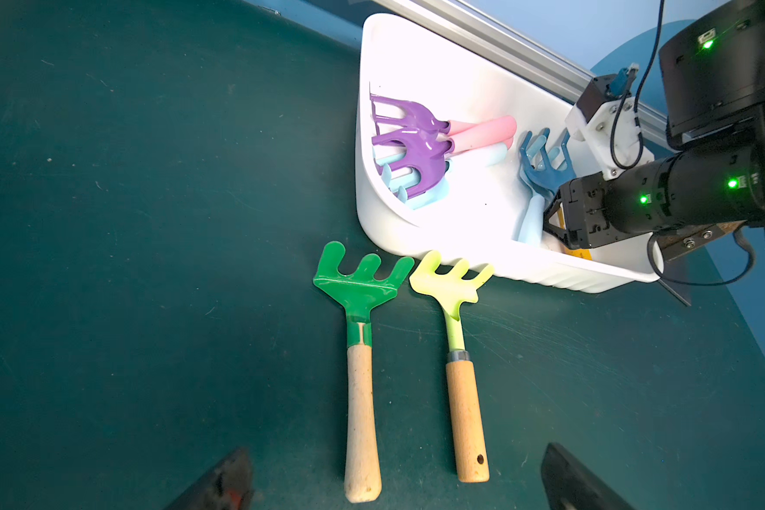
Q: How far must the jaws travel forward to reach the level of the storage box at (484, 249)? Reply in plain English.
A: 15.9 centimeters from the fingertips.
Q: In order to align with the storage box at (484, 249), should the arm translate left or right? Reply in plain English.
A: Confirmed: right.
